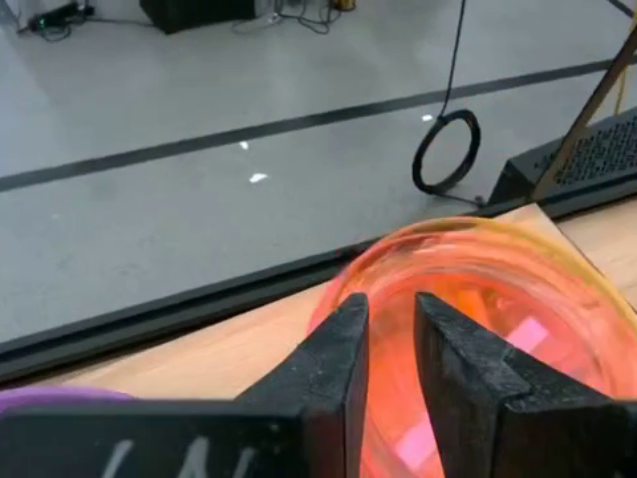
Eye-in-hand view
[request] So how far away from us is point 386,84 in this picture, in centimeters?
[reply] I'd say 194.5 cm.
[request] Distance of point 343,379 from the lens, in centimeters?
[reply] Approximately 6.4 cm.
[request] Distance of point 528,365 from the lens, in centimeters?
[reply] Its depth is about 6.5 cm.
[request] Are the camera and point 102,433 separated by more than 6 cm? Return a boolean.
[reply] False
